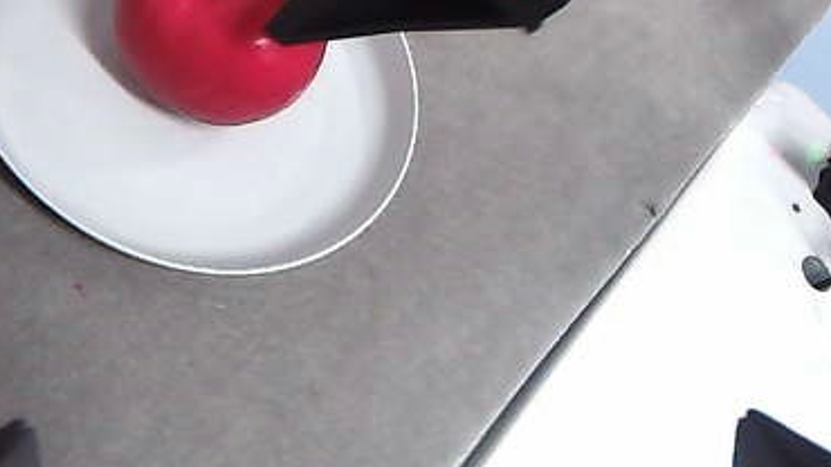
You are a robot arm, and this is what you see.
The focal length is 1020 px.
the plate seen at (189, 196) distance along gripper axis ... 0.266 m
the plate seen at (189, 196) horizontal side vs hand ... left
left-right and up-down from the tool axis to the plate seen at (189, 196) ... left 0.079 m and down 0.067 m
